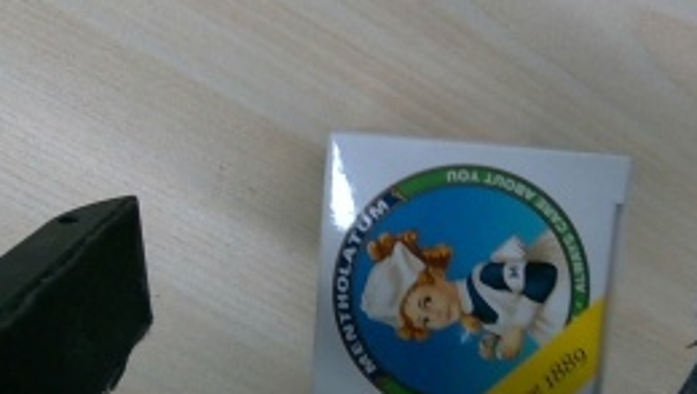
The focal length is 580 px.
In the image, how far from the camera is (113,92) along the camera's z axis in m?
0.150

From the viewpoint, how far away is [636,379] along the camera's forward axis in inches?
5.96

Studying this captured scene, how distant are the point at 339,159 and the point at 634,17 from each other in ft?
0.318

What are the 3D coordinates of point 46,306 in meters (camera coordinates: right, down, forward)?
(-0.035, 0.013, 0.069)

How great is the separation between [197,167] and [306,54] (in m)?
0.040

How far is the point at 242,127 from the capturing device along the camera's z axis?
0.489 feet

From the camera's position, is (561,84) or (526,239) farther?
(561,84)

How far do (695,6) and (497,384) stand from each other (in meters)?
0.110

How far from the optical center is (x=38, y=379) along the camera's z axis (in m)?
0.068

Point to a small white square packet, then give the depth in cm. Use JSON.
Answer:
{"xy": [473, 293], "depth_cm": 9.0}

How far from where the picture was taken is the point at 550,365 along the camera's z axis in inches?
3.61

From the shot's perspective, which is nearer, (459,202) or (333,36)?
(459,202)

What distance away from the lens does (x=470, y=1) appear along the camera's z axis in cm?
14.2

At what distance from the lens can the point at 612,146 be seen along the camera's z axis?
0.145 m

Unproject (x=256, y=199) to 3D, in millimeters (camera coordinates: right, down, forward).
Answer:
(-24, 1, 151)

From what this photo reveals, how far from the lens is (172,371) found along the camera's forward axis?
0.518 ft
